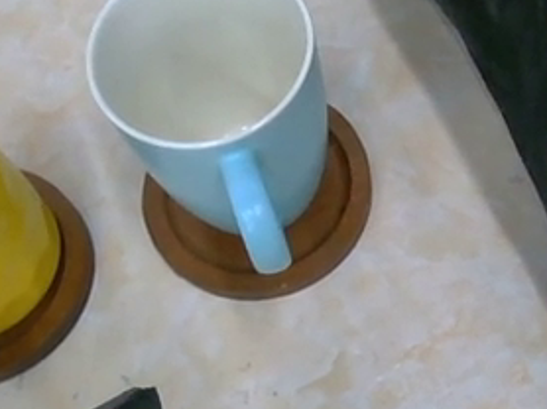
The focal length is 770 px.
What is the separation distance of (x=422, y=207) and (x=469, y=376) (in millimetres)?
85

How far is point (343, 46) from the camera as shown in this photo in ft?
1.358

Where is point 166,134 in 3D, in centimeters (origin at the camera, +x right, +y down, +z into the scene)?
(-4.3, -2.8, 33.6)

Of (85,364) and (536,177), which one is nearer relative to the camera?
(536,177)

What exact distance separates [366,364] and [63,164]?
0.187 m

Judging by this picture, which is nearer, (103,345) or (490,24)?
(490,24)

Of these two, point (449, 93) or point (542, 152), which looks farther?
point (449, 93)

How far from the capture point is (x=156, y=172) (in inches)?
11.96

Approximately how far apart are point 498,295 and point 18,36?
0.294m

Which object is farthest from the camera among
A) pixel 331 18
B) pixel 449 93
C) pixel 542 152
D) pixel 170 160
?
pixel 331 18

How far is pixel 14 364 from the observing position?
35.8 centimetres

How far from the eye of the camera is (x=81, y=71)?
1.432 feet

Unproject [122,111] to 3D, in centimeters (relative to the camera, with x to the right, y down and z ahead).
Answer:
(-5.3, -3.3, 29.7)

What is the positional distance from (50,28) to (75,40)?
18 millimetres

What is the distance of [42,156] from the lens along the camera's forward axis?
416 millimetres

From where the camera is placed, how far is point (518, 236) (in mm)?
349

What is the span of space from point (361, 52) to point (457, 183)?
9.1 cm

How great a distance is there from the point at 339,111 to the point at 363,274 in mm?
89

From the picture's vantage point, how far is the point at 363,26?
41.7 cm

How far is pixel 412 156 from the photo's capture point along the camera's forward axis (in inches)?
14.88

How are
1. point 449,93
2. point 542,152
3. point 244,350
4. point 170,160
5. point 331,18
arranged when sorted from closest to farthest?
1. point 170,160
2. point 542,152
3. point 244,350
4. point 449,93
5. point 331,18

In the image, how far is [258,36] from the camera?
326 mm

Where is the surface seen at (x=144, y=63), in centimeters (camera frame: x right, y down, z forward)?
(-4.8, -5.3, 31.7)
